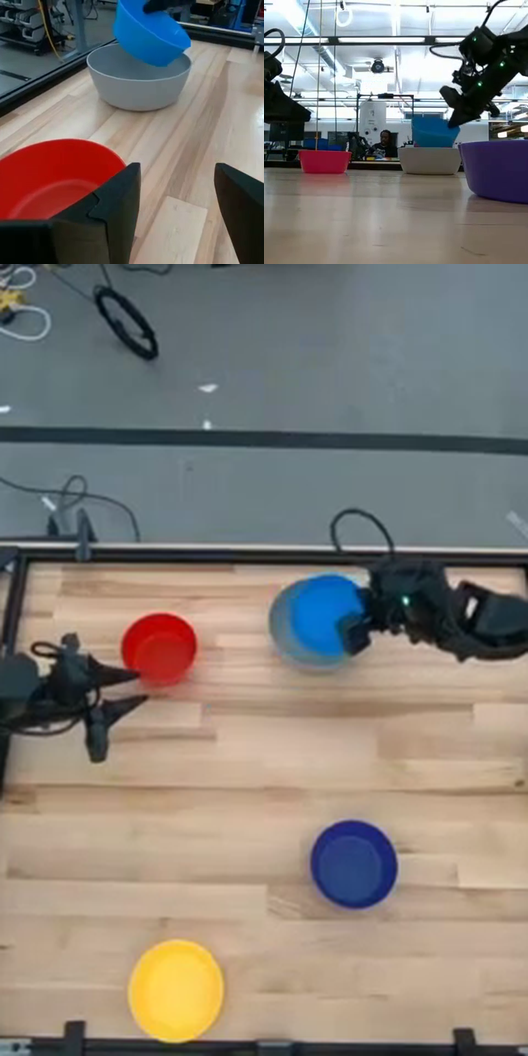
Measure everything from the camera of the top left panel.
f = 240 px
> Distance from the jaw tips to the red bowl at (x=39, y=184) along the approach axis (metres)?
0.096 metres
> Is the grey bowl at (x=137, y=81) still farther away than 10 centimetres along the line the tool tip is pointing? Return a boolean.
True
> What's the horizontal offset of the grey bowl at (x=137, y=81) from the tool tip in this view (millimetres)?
Left by 38 millimetres
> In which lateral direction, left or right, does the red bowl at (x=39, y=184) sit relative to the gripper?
Left
